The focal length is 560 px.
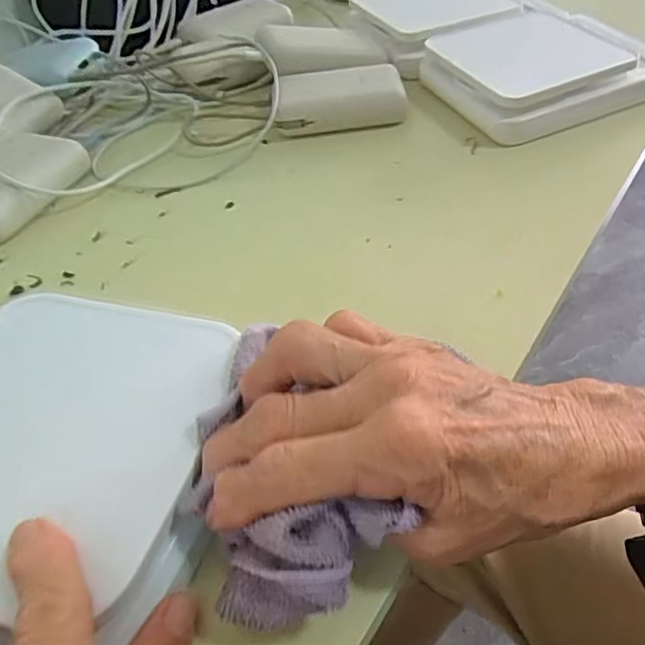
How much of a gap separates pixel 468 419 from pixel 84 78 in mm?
457

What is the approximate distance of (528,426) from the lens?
0.606 feet

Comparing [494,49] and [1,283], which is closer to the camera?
[1,283]

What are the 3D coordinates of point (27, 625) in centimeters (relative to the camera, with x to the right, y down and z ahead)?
(-8.4, 8.9, 17.3)

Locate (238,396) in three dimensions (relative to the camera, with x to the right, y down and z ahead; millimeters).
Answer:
(-32, 30, 229)

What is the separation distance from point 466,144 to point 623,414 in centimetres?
26.4

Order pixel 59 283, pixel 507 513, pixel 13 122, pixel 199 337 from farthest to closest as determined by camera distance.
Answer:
pixel 13 122 > pixel 59 283 > pixel 199 337 > pixel 507 513

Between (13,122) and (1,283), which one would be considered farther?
(13,122)

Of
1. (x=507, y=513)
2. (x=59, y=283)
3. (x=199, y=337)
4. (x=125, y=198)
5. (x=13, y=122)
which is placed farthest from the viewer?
(x=13, y=122)

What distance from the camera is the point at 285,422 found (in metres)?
0.197

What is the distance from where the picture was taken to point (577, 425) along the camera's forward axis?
19.4 cm

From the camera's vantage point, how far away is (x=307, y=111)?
0.433 metres

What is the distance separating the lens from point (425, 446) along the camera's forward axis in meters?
0.168

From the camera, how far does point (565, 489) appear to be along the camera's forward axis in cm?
18.1

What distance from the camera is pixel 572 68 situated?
517mm

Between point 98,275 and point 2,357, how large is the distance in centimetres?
10.7

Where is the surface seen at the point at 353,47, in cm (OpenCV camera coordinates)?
(3.0, -23.4, 48.9)

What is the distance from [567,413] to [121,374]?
18.7 centimetres

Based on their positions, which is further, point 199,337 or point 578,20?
point 578,20

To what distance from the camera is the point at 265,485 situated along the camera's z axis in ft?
0.599

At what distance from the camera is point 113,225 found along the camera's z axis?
40.1cm

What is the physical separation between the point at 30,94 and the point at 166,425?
1.194 feet

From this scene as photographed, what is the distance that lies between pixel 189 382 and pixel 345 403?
8.5cm
